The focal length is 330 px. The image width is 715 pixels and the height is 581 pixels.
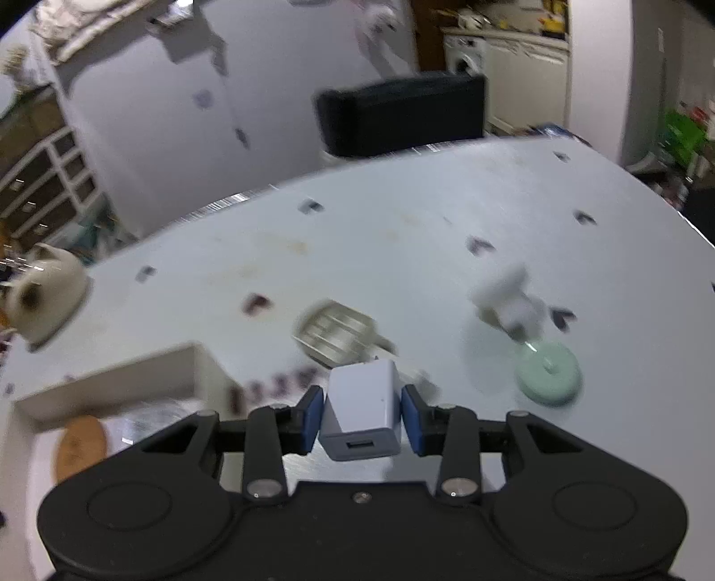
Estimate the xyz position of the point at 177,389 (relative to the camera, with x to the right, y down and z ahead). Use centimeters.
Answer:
(-16.5, 7.0, 25.2)

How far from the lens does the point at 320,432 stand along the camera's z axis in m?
0.12

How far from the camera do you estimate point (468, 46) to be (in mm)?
1922

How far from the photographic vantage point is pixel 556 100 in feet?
4.62

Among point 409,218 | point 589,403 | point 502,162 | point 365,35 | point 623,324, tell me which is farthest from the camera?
point 365,35

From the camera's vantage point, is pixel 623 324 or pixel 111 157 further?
pixel 111 157

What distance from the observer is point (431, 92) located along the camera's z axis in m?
0.55

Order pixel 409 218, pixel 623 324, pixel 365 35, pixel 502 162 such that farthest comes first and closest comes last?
1. pixel 365 35
2. pixel 502 162
3. pixel 409 218
4. pixel 623 324

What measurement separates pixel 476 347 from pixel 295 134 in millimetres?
965

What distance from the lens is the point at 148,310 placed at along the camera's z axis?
0.34 m

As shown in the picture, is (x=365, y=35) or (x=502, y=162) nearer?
(x=502, y=162)

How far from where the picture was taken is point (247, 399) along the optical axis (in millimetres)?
249

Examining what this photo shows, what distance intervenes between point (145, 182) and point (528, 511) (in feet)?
4.11

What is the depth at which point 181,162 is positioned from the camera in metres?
0.90

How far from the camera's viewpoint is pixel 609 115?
3.564 feet

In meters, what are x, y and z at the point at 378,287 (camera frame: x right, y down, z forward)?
(0.012, -0.021, 0.307)

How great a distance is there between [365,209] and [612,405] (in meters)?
0.34

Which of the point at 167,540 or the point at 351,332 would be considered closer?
the point at 167,540

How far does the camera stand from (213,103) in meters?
0.80

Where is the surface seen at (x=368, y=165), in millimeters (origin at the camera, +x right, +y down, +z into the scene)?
(4, -225, 482)

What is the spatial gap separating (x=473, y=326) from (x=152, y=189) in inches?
45.16

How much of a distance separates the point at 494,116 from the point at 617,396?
2.57 m

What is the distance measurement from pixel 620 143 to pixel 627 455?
168.4cm
